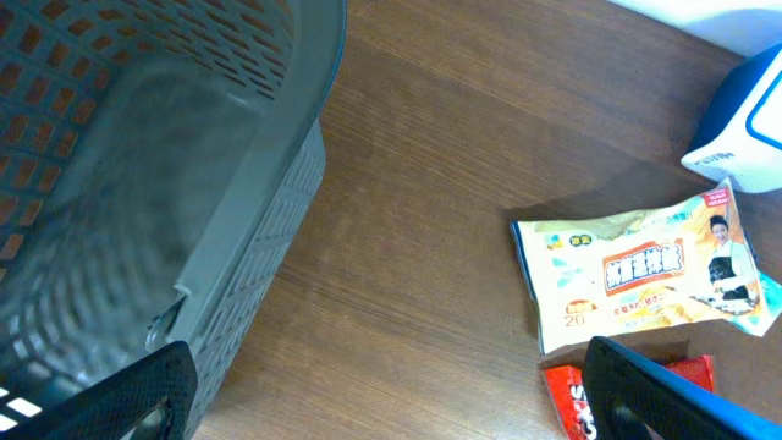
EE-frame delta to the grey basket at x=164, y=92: 0.234 m left / 0.013 m up / 0.348 m forward
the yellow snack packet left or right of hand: Right
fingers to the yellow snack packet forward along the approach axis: 0.255 m
